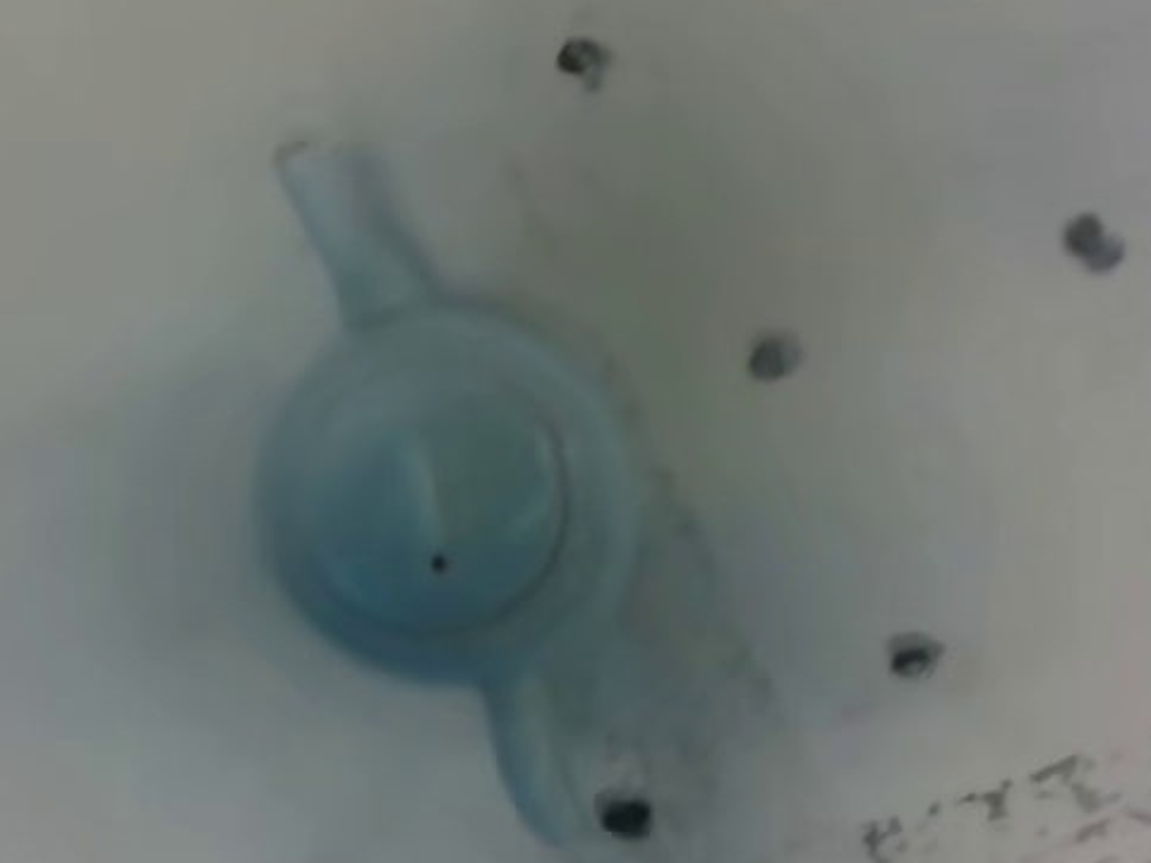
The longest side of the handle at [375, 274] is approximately four centimetres.
